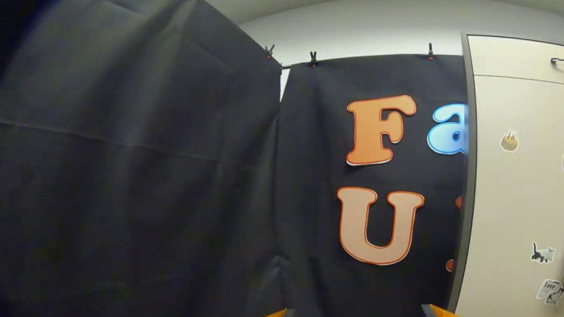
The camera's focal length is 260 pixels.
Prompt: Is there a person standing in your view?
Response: No, nobody is visible.

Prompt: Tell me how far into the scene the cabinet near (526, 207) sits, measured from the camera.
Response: 11.3 inches

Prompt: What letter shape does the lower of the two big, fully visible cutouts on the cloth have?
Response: A letter U

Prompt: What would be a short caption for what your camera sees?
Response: Colorful letters on a dark curtain

